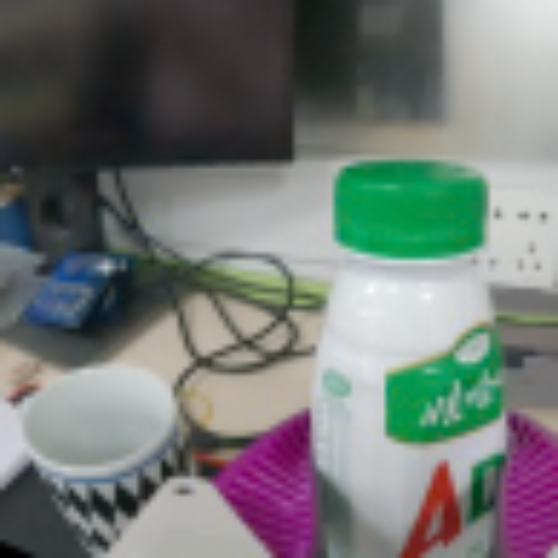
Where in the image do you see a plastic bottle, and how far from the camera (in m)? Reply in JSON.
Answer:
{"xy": [411, 411], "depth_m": 0.100}

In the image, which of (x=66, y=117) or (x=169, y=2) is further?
(x=66, y=117)

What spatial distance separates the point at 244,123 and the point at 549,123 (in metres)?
0.258

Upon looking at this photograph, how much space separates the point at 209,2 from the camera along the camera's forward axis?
1.198 ft

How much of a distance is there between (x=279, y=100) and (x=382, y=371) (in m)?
0.333

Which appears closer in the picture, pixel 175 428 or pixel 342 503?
pixel 342 503

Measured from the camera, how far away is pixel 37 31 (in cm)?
39.2

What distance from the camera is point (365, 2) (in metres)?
0.390

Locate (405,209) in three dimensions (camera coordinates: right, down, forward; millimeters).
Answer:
(23, -13, 91)

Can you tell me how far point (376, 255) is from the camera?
0.097 metres

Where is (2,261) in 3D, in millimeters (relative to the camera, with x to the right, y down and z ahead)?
(-316, -7, 501)

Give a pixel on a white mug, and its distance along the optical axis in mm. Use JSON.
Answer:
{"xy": [100, 445], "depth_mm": 241}

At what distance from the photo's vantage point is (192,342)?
17.92 inches

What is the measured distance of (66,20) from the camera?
15.19 inches

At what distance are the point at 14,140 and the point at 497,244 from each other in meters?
0.474

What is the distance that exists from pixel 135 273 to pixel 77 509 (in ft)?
1.142

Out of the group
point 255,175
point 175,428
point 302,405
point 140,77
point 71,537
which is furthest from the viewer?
point 255,175

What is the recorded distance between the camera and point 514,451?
11.3 centimetres

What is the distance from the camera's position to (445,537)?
0.110 metres
